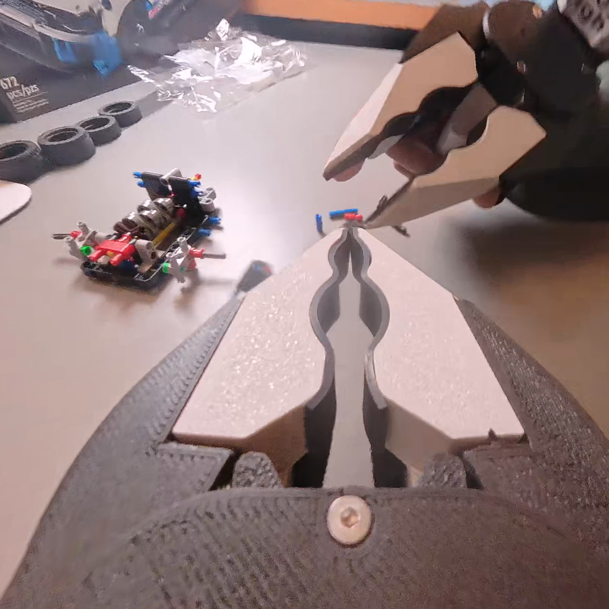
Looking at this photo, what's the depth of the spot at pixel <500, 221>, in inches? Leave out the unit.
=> 10.7
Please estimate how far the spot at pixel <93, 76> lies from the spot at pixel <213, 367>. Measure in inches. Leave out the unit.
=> 22.7
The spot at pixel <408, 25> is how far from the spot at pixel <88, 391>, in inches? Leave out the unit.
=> 24.7
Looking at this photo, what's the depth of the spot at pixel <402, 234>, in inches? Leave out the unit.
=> 10.8
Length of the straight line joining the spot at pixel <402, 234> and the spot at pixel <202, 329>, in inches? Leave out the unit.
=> 8.6
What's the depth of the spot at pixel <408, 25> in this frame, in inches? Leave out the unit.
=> 20.3
